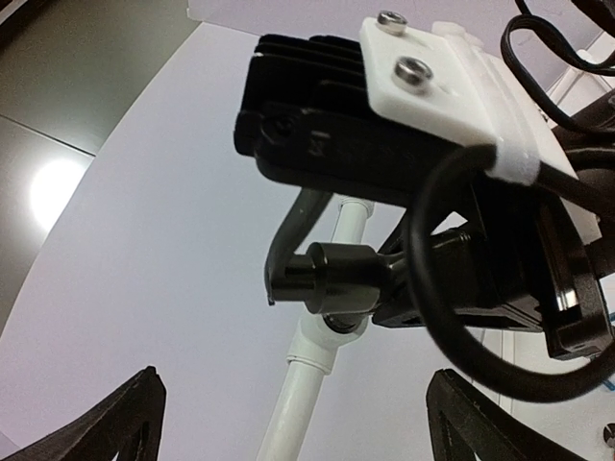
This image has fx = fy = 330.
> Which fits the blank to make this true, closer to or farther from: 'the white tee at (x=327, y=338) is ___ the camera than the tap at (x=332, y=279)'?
farther from
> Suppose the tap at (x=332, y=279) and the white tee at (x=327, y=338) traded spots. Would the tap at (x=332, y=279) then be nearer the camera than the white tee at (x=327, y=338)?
no
